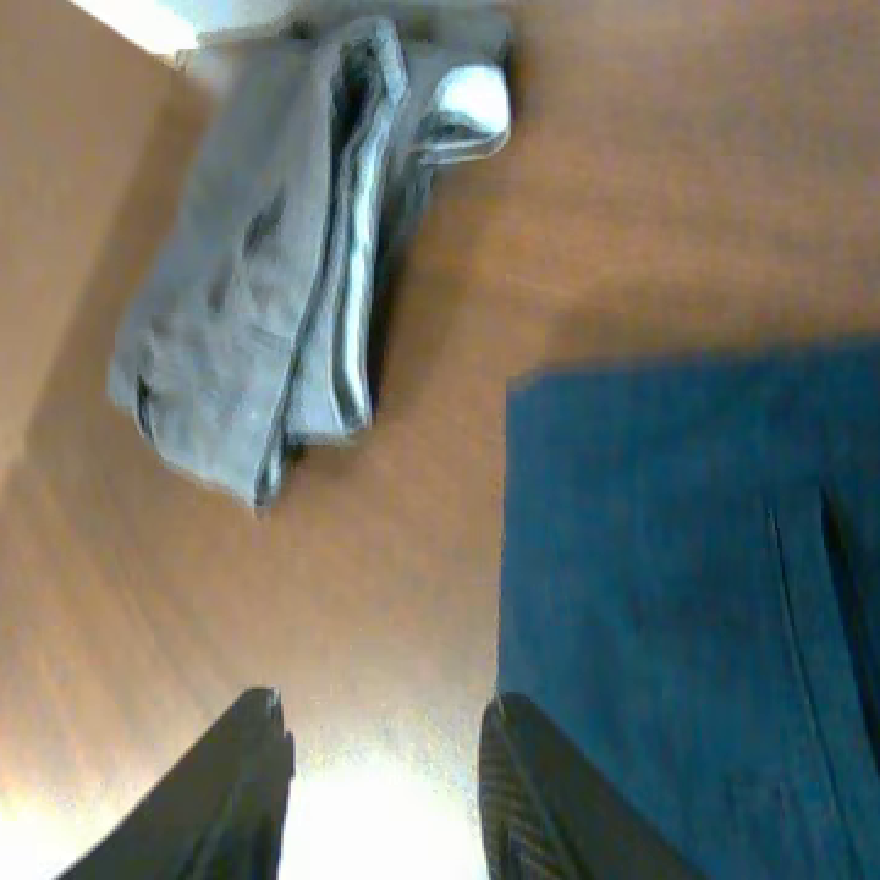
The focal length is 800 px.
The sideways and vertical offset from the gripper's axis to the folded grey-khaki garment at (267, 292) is 62 millimeters left and 32 millimeters down.
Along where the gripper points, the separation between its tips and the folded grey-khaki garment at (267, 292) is 338 millimeters.
